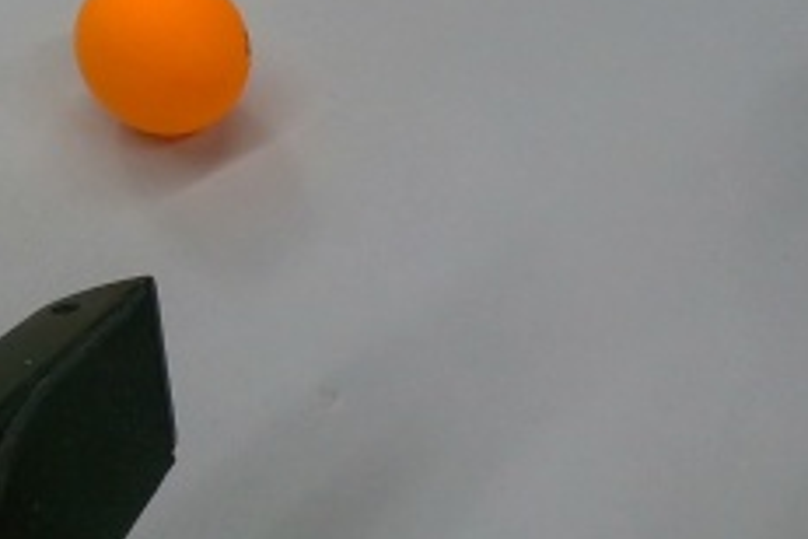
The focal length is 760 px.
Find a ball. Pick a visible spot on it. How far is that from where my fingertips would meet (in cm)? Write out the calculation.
Where the fingertips would meet: at (526, 307), depth ≈ 11.2 cm
Ball: at (159, 43), depth ≈ 17.1 cm
Forward = object depth - fingertip depth = 17.1 - 11.2 = 5.9 cm
Right of the fingertips ≈ -7.8 cm
Down from the fingertips ≈ -5.9 cm
Distance = √(forward² + right² + down²) = √(5.9² + (-7.8)² + (-5.9)²) = 11.4 cm
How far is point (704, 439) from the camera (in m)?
0.187
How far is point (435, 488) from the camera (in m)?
0.166
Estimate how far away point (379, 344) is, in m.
0.180
